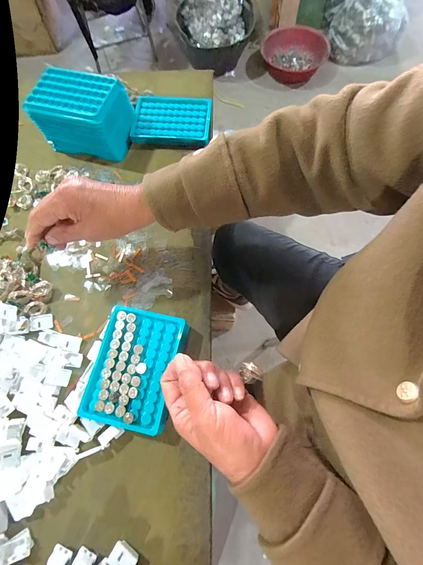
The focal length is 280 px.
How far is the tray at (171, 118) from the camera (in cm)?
48.3
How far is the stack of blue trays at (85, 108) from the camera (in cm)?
44.5
